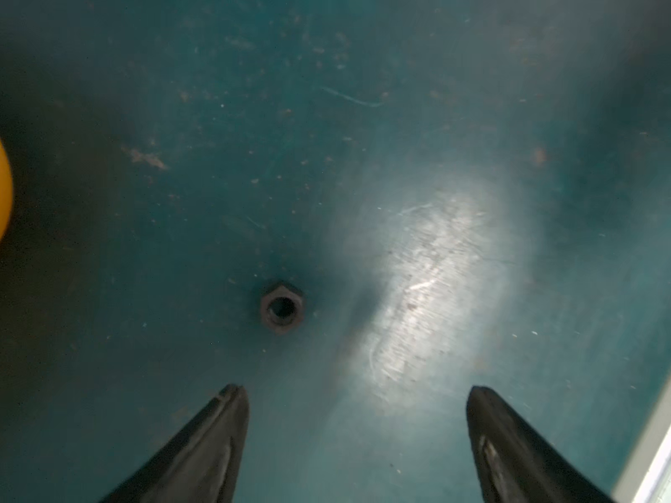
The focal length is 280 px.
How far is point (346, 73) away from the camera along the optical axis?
0.372 ft

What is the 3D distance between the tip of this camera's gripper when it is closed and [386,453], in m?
0.070

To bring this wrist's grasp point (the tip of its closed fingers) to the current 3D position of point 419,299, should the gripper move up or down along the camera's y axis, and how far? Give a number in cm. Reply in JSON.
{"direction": "up", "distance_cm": 2.7}

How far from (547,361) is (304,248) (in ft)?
0.468

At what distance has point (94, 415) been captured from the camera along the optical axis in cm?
12.6

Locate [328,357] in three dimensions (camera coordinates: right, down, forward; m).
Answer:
(-0.002, 0.046, 0.132)

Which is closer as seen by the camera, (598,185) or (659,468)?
(598,185)

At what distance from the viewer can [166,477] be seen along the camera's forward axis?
0.217ft

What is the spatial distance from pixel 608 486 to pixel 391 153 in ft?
0.770

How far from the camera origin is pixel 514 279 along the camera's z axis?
136 mm

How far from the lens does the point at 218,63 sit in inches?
4.29

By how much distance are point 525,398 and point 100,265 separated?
0.688ft

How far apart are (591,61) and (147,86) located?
19.3 cm

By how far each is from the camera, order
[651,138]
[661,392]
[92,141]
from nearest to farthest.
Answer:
[92,141], [651,138], [661,392]

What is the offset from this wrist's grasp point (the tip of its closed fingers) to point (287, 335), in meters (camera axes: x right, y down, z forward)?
(-0.029, -0.013, 0.032)

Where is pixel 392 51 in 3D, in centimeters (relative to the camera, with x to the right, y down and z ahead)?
(2.4, -7.8, 11.4)

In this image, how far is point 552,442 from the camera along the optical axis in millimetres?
155

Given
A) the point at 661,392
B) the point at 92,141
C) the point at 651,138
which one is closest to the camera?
the point at 92,141

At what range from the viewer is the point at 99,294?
0.390 feet

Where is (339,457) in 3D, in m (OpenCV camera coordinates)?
(0.003, 0.095, 0.141)

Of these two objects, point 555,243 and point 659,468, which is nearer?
point 555,243

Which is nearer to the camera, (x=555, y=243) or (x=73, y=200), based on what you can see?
(x=73, y=200)

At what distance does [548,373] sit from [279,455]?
146mm

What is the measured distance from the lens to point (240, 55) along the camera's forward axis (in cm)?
10.9

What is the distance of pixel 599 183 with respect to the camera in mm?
132

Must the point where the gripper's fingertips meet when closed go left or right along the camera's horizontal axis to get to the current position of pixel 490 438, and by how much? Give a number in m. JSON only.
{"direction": "right", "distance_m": 0.037}

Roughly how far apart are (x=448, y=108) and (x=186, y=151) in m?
0.110
